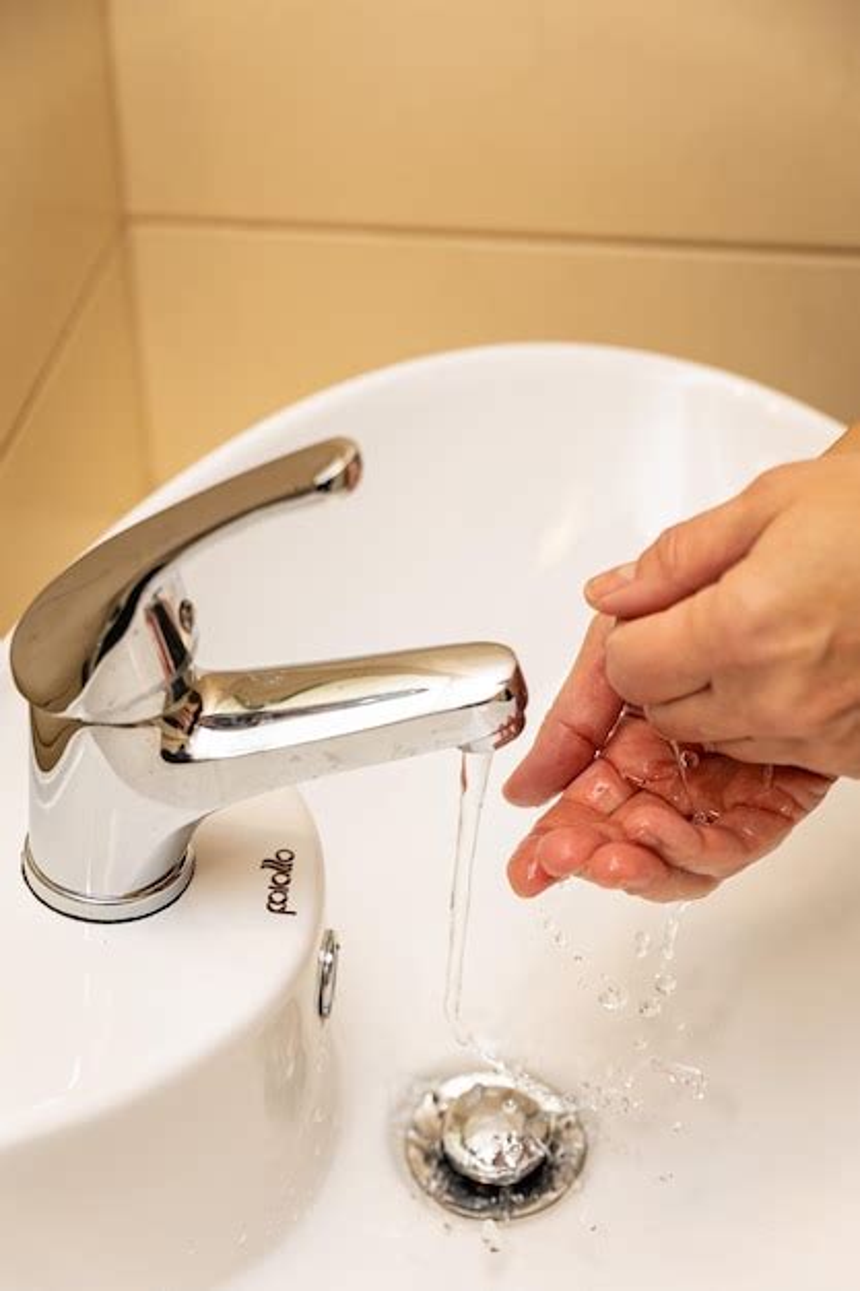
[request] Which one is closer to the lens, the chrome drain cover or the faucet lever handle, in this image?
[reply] The faucet lever handle.
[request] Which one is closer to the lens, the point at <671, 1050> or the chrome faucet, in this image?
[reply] The chrome faucet.
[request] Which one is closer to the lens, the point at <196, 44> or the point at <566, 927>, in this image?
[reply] The point at <566, 927>.
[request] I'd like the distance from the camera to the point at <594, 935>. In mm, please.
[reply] 895mm.
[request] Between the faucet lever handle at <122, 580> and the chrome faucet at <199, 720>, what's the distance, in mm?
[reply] 58mm.
